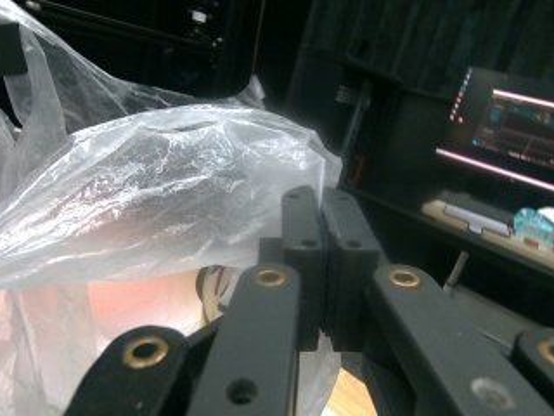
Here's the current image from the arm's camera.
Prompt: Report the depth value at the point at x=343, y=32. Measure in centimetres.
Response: 207.1 cm.

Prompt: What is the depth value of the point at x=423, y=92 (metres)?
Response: 1.845 m.

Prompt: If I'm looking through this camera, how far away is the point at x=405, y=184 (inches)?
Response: 75.6 in.

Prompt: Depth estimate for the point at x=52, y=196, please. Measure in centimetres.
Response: 15.8 cm.

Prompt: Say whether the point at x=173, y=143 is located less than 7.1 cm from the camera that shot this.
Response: No.

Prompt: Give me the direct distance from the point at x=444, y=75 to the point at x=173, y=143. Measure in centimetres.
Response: 199.7 cm.

